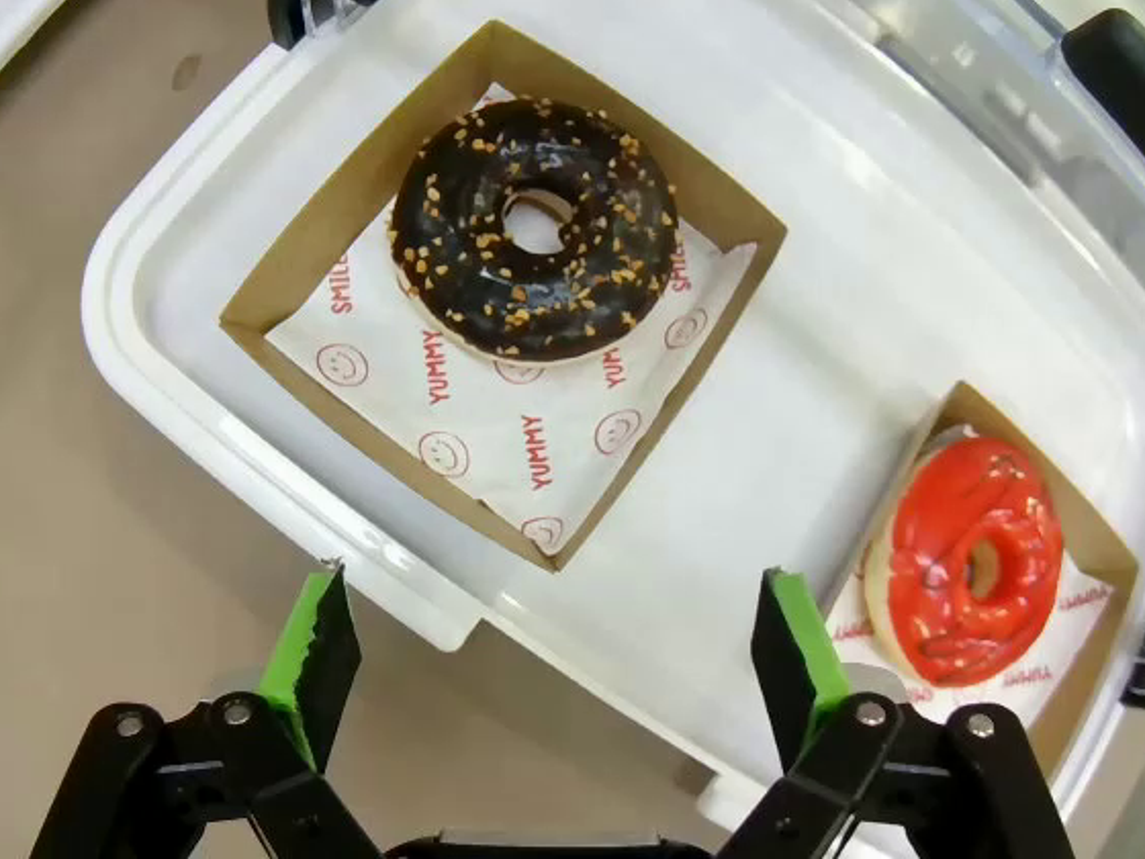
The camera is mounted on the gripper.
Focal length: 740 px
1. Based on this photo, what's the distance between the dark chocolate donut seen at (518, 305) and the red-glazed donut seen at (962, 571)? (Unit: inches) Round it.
Estimated: 7 inches.
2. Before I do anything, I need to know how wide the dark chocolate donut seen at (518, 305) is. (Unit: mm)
Something like 89 millimetres.
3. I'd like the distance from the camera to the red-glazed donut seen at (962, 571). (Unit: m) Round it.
The red-glazed donut seen at (962, 571) sits about 0.23 metres away.
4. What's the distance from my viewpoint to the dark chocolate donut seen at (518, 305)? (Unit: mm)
I'd estimate 219 millimetres.
